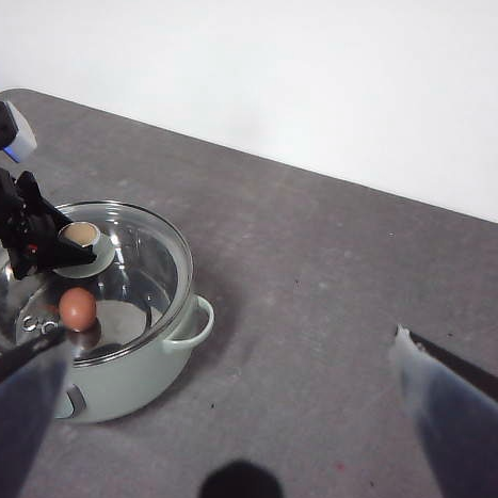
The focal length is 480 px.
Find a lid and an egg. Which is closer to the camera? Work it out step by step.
Lid: at (141, 292), depth ≈ 63.3 cm
Egg: at (77, 303), depth ≈ 51.6 cm
Comparison: 51.6 < 63.3
Answer: egg
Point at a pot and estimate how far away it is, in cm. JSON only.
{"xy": [141, 342], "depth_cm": 47.7}
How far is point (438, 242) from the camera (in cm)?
80.1
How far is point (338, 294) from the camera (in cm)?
71.2
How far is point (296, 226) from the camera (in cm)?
81.1
